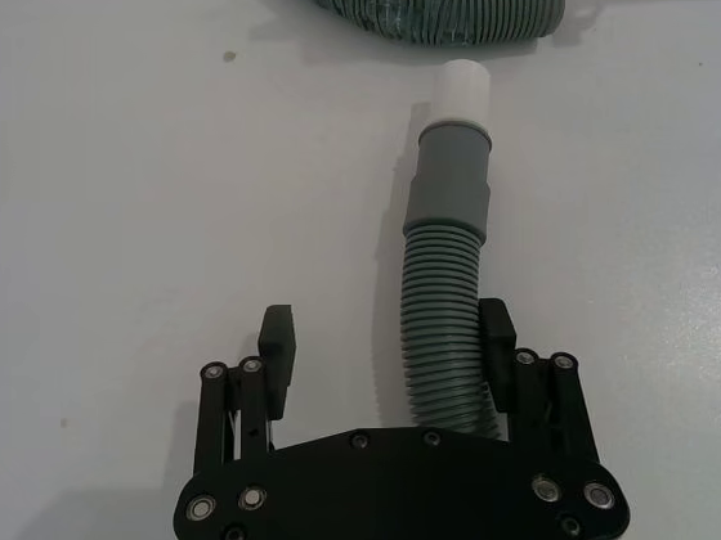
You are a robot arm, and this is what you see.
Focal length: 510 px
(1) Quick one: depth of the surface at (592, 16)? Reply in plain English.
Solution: In this image, the depth of the surface at (592, 16) is roughly 25.4 cm.
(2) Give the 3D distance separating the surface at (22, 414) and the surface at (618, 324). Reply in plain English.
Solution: The distance of the surface at (22, 414) from the surface at (618, 324) is about 21.5 cm.
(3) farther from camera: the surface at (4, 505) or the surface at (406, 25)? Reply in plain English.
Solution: Measured from the camera, the farther of the surface at (4, 505) and the surface at (406, 25) is the surface at (406, 25).
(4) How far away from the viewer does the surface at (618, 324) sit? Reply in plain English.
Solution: The surface at (618, 324) sits 18.9 cm from the camera.
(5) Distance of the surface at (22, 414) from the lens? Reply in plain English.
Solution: The camera sees the surface at (22, 414) at a depth of 17.4 cm.
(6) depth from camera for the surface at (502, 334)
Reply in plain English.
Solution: The camera depth at the surface at (502, 334) is 15.5 cm.
